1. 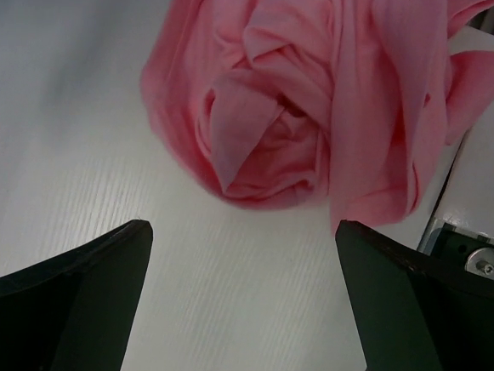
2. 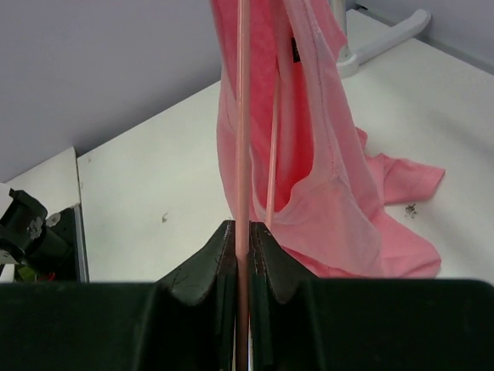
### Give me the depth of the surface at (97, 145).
Somewhere near 75.2 centimetres.

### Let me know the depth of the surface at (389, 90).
Estimated at 56.4 centimetres.

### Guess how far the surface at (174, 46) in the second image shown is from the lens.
The surface at (174, 46) in the second image shown sits about 68.1 centimetres away.

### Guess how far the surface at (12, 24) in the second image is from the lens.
I'd say 54.7 centimetres.

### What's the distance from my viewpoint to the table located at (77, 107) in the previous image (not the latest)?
Roughly 23.5 centimetres from the viewpoint.

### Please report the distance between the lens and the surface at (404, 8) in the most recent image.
I'd say 66.8 centimetres.

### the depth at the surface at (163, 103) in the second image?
Approximately 75.1 centimetres.

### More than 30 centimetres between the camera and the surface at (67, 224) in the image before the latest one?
no

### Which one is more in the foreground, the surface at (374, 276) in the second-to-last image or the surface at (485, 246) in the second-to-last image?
The surface at (374, 276) in the second-to-last image is closer.

